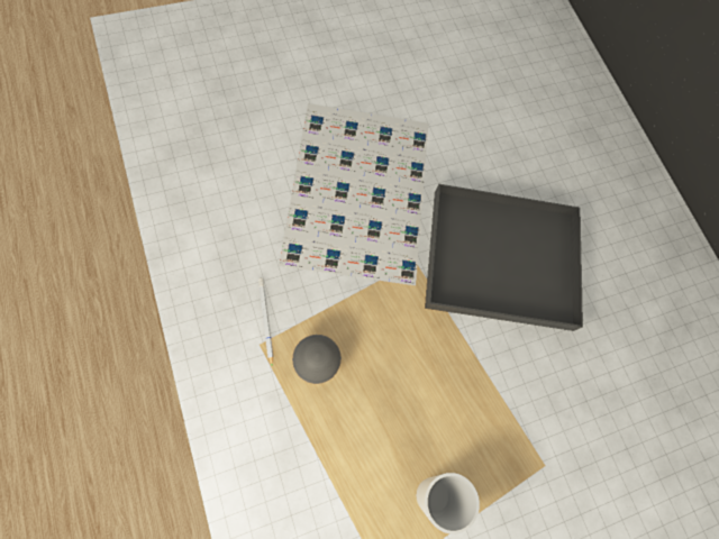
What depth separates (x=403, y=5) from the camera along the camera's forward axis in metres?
0.96

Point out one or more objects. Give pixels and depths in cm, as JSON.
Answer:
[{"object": "cup", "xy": [448, 502], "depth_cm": 67.6}, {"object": "ball", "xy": [316, 358], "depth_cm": 66.2}, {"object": "pencil", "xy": [265, 320], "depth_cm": 73.1}]

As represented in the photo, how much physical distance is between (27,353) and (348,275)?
1131mm

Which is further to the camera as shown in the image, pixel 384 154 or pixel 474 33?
pixel 474 33

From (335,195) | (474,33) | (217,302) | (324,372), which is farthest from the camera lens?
(474,33)

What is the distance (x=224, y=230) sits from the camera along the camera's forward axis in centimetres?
77.7

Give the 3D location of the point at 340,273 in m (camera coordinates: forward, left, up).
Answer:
(0.773, 0.028, -0.006)

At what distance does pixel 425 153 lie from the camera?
859 mm

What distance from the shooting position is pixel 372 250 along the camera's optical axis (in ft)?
2.60

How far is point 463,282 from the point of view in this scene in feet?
2.58

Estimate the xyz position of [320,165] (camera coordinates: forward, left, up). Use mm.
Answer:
(830, 63, 169)

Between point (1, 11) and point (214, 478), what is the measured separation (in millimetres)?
1922

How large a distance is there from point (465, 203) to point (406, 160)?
123mm

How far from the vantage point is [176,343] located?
2.346 feet

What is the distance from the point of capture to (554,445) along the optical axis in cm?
72.5

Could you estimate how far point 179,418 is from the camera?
1.40 meters

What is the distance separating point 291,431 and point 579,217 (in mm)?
554

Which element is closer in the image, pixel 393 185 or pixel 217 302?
pixel 217 302
